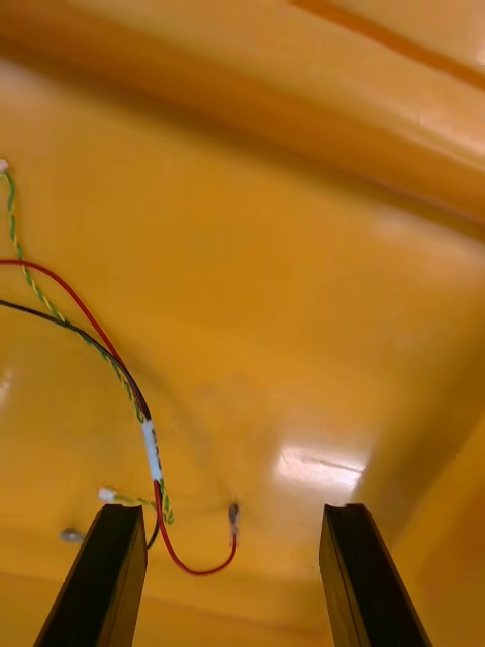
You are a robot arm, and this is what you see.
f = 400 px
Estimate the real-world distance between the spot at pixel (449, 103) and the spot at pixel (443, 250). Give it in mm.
About 91mm.
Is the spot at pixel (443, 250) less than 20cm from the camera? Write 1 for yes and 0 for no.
1
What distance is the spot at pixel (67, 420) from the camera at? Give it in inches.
About 7.5in.
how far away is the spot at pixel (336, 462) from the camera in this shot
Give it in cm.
About 20.8cm.
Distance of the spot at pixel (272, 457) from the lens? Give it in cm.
About 20.4cm.
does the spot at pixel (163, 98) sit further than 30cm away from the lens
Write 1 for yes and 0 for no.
0
